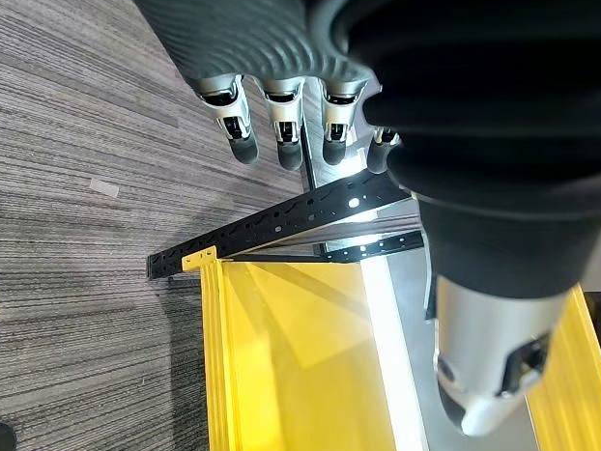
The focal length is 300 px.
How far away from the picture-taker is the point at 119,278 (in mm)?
512

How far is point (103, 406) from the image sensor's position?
0.443 meters

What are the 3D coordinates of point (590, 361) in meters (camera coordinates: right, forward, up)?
(0.189, 0.188, -0.089)

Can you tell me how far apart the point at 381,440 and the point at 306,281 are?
397mm

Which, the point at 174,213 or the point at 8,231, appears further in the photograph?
the point at 174,213

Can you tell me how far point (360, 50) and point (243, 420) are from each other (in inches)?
17.24

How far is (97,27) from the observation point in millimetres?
611

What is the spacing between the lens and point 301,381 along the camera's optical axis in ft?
1.583

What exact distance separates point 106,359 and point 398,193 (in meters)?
0.491

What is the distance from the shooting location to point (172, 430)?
19.90 inches

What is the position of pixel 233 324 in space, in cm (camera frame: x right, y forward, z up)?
(-9.2, 41.2, -13.6)

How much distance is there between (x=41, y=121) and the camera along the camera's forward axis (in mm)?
493

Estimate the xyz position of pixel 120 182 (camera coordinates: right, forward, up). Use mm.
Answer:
(-327, 563, 78)

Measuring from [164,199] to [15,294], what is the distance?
0.924 ft

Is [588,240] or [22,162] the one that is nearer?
[588,240]

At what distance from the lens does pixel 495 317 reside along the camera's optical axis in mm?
61

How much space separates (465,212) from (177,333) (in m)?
0.602

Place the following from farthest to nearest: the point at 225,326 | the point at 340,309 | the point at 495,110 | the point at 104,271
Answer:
the point at 340,309
the point at 104,271
the point at 225,326
the point at 495,110

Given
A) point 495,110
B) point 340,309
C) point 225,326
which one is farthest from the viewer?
point 340,309

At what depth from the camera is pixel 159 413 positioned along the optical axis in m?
0.498

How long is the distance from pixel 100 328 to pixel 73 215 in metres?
0.183

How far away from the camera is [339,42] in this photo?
0.214 ft

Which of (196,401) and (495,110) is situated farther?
(196,401)
